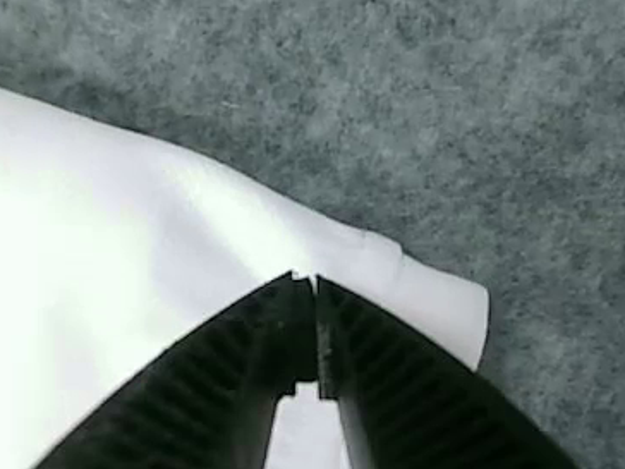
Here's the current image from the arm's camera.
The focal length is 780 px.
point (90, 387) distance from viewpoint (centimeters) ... 15
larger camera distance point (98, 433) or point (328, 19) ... point (328, 19)
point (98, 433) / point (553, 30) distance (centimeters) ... 10
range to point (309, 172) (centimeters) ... 14
